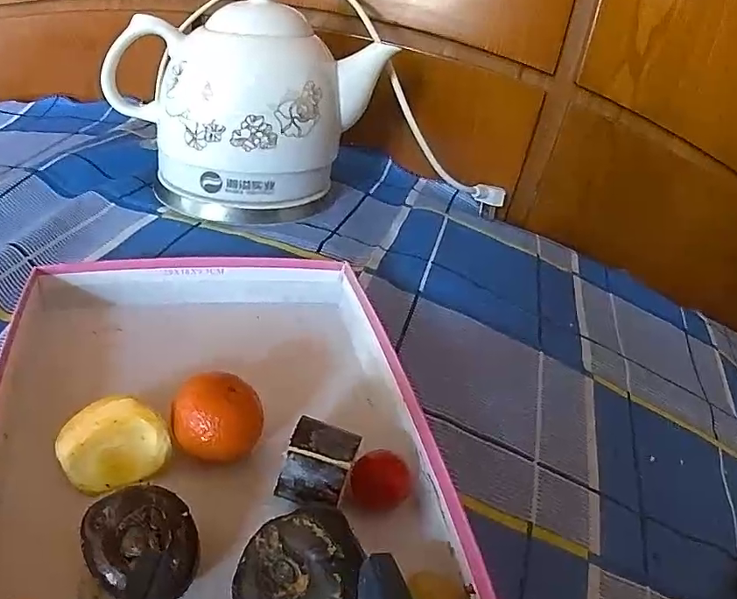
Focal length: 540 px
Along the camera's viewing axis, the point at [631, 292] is 51 cm out.
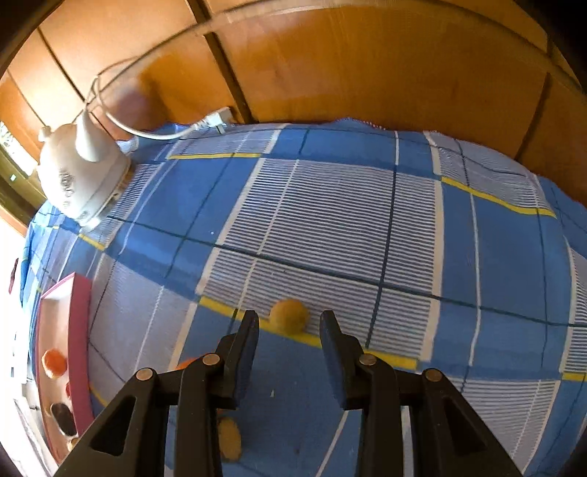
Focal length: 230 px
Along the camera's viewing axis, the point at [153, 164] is 28 cm out.
